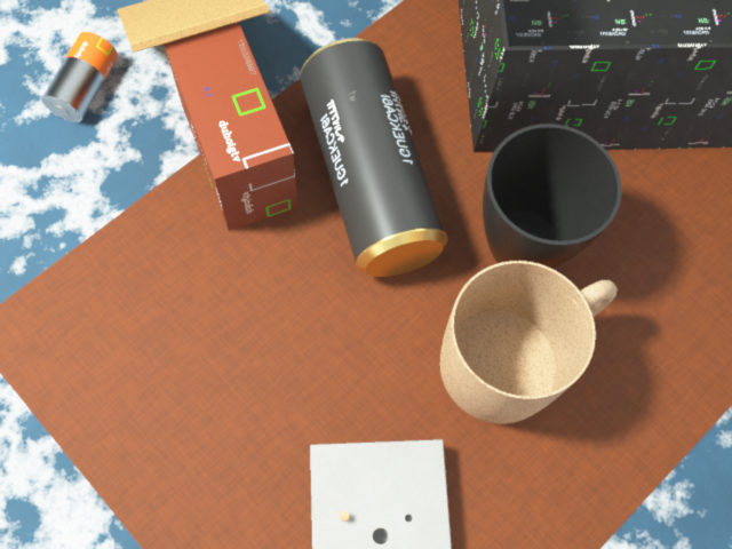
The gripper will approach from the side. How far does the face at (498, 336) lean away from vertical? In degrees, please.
around 90 deg

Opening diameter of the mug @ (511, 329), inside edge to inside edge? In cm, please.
around 7cm

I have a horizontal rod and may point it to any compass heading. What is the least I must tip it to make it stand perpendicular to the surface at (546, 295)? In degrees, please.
around 1 deg

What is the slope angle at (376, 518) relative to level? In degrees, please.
around 0 deg

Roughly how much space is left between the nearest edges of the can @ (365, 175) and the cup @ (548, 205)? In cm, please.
around 2cm

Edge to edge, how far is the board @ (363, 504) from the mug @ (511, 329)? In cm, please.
around 2cm

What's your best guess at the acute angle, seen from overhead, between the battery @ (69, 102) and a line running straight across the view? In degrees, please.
around 70 deg

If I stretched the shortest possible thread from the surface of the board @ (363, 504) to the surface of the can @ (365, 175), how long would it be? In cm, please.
around 9cm

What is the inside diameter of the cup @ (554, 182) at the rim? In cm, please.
around 7cm

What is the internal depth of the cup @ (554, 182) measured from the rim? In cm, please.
around 7cm

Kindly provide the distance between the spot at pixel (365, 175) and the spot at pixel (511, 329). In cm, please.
around 12cm

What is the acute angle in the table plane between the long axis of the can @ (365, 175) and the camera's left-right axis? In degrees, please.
around 74 deg

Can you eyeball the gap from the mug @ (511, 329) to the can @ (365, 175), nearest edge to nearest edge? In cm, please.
around 3cm

